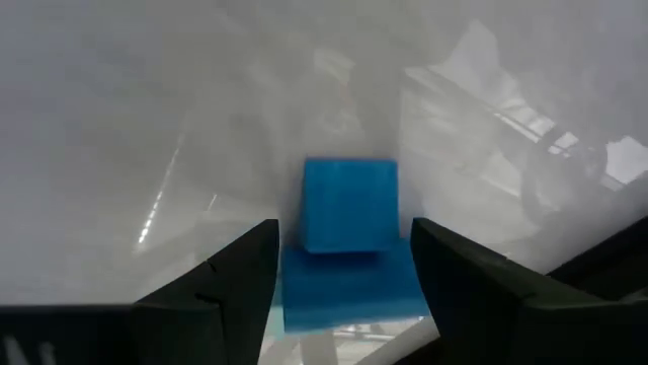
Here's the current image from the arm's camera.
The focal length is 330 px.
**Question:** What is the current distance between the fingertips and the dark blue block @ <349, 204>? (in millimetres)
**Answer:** That's about 11 millimetres.

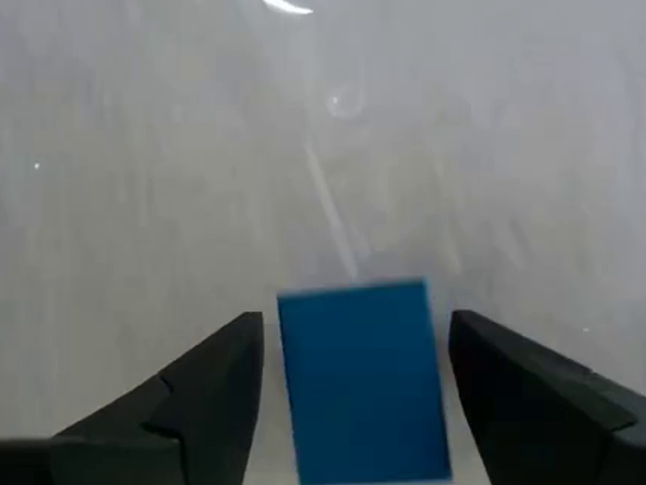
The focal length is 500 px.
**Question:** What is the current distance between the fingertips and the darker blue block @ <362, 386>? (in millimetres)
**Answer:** That's about 21 millimetres.

